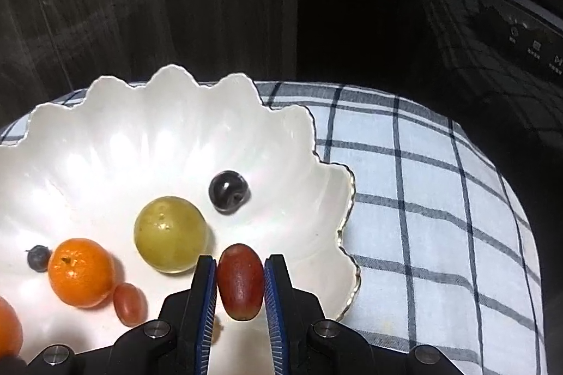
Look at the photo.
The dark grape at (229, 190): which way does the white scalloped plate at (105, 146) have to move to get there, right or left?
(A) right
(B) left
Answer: A
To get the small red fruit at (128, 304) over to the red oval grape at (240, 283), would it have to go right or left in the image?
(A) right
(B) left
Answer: A
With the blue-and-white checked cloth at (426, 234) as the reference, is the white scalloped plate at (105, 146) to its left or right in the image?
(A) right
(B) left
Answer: B
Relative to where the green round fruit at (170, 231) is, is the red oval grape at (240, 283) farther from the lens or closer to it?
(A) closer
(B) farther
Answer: A
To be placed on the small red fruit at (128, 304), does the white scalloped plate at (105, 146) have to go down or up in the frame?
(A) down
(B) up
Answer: A
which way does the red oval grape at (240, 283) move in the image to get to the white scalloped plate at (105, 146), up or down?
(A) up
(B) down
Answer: A
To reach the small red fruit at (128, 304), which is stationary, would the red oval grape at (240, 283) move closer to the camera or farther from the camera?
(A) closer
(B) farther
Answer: B
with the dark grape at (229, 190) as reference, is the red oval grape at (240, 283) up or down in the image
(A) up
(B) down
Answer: B
